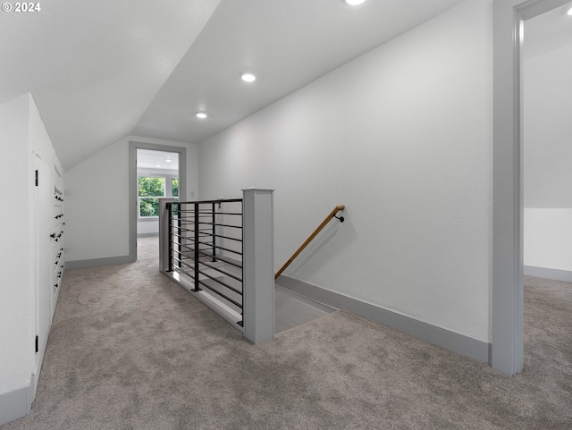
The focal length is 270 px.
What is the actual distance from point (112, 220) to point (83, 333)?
3019mm

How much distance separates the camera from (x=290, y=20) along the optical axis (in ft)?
6.27

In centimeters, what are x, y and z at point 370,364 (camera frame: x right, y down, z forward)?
(51, 91, 165)

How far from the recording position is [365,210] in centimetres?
239

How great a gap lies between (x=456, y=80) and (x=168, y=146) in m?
4.80

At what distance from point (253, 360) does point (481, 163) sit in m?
1.87

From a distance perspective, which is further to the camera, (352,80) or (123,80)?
(352,80)

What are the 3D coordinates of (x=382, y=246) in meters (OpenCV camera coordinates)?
(0.80, 0.26, 2.26)

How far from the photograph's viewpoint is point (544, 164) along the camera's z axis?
3.19 m

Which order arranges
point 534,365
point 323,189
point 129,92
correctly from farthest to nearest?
point 323,189
point 129,92
point 534,365

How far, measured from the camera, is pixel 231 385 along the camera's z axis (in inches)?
56.8

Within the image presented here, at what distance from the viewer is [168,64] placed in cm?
209

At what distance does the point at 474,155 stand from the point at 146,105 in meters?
3.18

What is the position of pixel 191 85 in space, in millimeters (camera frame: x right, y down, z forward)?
(-1009, -1386, 2906)

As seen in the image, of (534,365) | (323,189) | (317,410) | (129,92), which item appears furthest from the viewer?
(323,189)

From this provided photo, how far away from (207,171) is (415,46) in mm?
4009

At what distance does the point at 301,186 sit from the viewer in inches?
122

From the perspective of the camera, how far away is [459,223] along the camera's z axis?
70.5 inches

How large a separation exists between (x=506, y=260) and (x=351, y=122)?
5.23ft

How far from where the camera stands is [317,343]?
6.25ft

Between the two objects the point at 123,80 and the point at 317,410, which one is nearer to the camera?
the point at 317,410

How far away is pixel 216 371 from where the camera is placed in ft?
5.15
